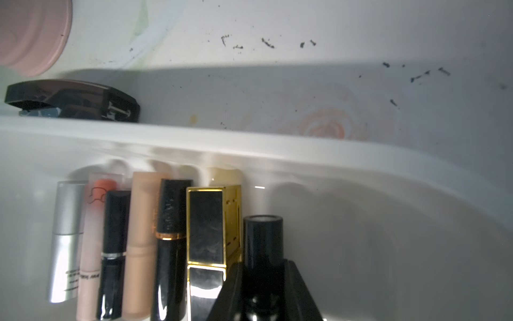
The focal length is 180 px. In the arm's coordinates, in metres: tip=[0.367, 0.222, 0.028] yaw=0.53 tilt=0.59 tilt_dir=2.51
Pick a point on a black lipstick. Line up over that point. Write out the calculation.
Black lipstick: pixel (263, 236)
Spot straight below the gripper: (259, 268)
Gap right in the image ~ 0.006 m
Gap up in the image ~ 0.020 m
Image right, in the arm's axes = (cos(yaw), sin(yaw)) = (cos(0.53), sin(0.53)) = (0.863, 0.506)
Image up, in the arm's axes = (-sin(yaw), cos(yaw)) = (-0.506, 0.863)
Move = gap right * image right + gap up * image up = 0.006 * (0.863, 0.506) + 0.020 * (-0.506, 0.863) = (-0.005, 0.020) m
Goal = tip + move = (0.367, 0.222) + (-0.005, 0.020) = (0.362, 0.242) m
Length of the move = sqrt((-0.005)**2 + 0.020**2) = 0.021 m
Lined up already (within 0.02 m)? 0.021 >= 0.02, so no
